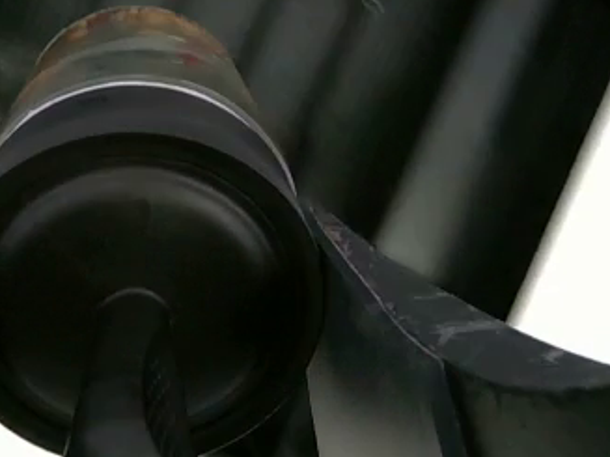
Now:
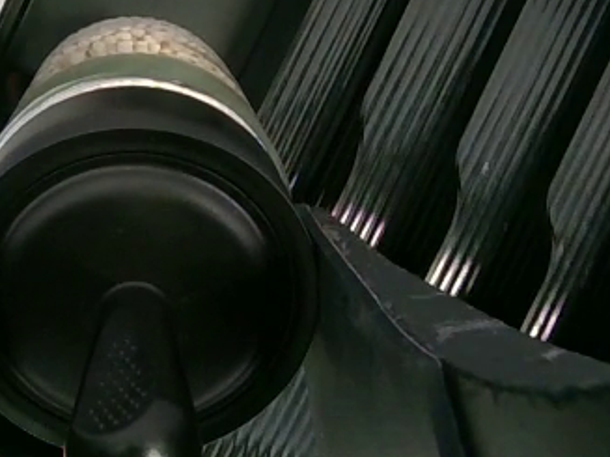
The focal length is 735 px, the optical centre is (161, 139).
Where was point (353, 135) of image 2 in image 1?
hidden
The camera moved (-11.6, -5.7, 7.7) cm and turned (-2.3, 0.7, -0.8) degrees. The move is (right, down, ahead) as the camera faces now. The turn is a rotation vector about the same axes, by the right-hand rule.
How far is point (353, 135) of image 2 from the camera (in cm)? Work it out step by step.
In image 1: hidden, so can't triangulate
Estimated depth ≈ 27.8 cm
